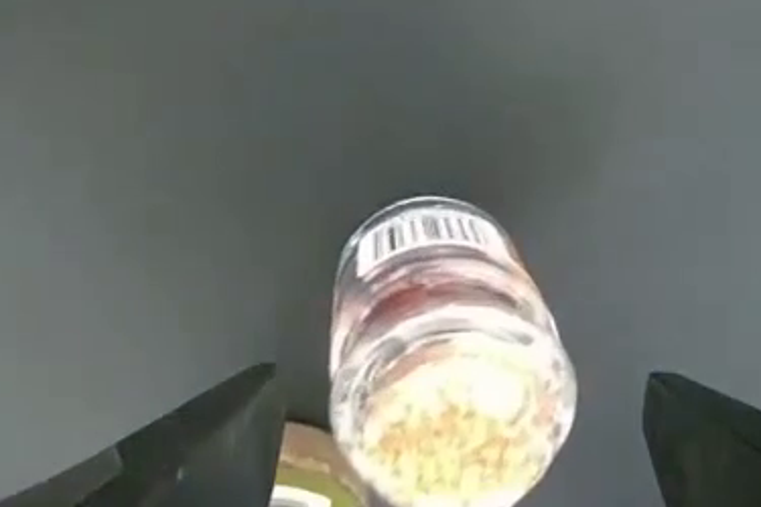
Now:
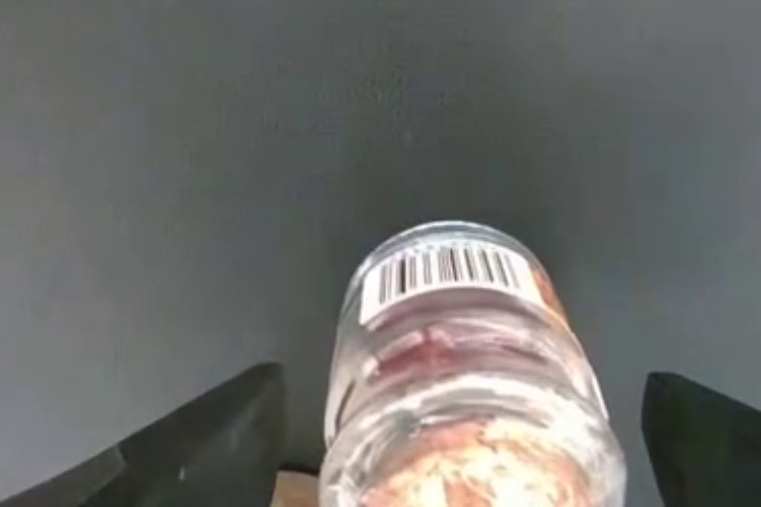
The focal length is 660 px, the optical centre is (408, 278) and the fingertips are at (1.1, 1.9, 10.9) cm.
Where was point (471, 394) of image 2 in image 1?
[450, 323]
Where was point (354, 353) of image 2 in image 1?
[351, 302]
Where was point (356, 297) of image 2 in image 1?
[351, 259]
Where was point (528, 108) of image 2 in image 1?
[492, 100]
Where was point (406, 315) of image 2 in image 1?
[396, 267]
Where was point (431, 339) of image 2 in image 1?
[415, 285]
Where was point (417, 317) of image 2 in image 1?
[405, 268]
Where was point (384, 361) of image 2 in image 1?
[378, 304]
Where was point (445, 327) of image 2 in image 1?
[427, 275]
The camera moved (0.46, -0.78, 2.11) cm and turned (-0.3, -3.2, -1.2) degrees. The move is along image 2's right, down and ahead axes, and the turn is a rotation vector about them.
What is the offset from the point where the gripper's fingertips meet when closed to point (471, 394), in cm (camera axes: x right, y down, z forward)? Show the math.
Match in image 1: (450, 323)
Lens distortion: small
With the camera's turn undone = (450, 323) rotated by (0.3, 3.2, 1.2) degrees = (486, 321)
Shift in y = 321 − 394 = -73 px
Pixels from centre = 321 − 278 = 43 px
Depth = (focal length × move down − pixels from centre × move ahead) ÷ shift = (660 × (-0.78) − 43 × 2.11) ÷ (-73) = (-514.8 − 90.73) ÷ (-73) = -605.53 ÷ (-73) = 8.3 cm
Right of the camera = (x − centre x) × depth ÷ focal length = (471 − 408) × 8.3 ÷ 660 = 0.8 cm
Down from the camera = (y − centre y) × depth ÷ focal length = (394 − 278) × 8.3 ÷ 660 = 1.5 cm
Offset = (right, down, depth) − fingertips = (0.8, 1.5, 8.3) − (1.1, 1.9, 10.9) = (-0.3, -0.4, -2.6) cm
Between the fingers? maybe
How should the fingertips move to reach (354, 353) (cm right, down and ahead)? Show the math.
Match in image 1: (351, 302)
Lens distortion: small
With the camera's turn undone = (351, 302) rotated by (0.3, 3.2, 1.2) degrees = (388, 298)
Shift in y = 298 − 353 = -55 px
Pixels from centre = 298 − 278 = 20 px
Depth = (focal length × move down − pixels from centre × move ahead) ÷ shift = (660 × (-0.78) − 20 × 2.11) ÷ (-55) = (-514.8 − 42.2) ÷ (-55) = -557 ÷ (-55) = 10.1 cm
Right of the camera = (x − centre x) × depth ÷ focal length = (354 − 408) × 10.1 ÷ 660 = -0.8 cm
Down from the camera = (y − centre y) × depth ÷ focal length = (353 − 278) × 10.1 ÷ 660 = 1.1 cm
Offset = (right, down, depth) − fingertips = (-0.8, 1.1, 10.1) − (1.1, 1.9, 10.9) = (-1.9, -0.8, -0.8) cm
Between the fingers? yes
